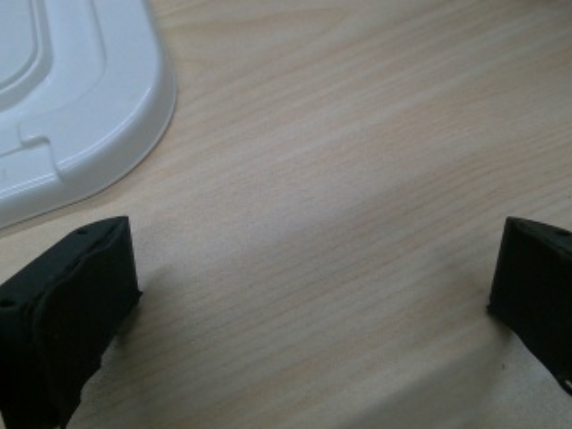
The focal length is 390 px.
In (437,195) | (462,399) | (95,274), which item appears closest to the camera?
(95,274)

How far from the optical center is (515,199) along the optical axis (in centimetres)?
11.5

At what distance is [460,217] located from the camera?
0.112 m

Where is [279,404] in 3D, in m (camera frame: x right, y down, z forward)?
(-0.002, 0.045, 0.091)

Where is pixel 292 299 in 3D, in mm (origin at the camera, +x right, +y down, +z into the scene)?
(2, 22, 101)

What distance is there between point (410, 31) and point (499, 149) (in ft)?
0.187

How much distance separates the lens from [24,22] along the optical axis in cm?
12.8

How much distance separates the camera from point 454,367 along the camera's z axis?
0.311 ft

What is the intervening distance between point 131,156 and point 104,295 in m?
0.052

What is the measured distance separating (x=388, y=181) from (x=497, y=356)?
0.054 metres

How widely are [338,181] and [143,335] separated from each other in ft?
0.224

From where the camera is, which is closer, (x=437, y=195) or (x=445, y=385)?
(x=445, y=385)

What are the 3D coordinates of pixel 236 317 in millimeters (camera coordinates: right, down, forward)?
(-13, 26, 99)

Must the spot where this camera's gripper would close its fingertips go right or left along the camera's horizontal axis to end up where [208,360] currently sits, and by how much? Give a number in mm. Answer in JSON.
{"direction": "left", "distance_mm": 27}

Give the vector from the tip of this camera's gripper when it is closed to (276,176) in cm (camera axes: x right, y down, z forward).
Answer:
(-1.1, -1.9, 0.3)

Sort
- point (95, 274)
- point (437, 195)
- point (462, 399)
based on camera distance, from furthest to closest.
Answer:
point (437, 195) > point (462, 399) > point (95, 274)

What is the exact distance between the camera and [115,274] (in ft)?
0.255

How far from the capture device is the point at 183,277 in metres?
0.103

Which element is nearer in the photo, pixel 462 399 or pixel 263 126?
pixel 462 399

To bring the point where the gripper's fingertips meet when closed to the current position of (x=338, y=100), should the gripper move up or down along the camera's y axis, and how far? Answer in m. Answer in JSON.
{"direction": "up", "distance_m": 0.045}

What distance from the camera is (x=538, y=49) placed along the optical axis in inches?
5.61

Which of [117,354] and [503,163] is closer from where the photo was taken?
[117,354]

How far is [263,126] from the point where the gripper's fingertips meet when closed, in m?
0.041

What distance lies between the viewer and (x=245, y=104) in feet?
0.423

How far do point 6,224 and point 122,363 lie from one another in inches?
2.09

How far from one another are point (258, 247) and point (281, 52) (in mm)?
75

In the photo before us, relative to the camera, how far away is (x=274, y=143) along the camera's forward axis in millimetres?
122
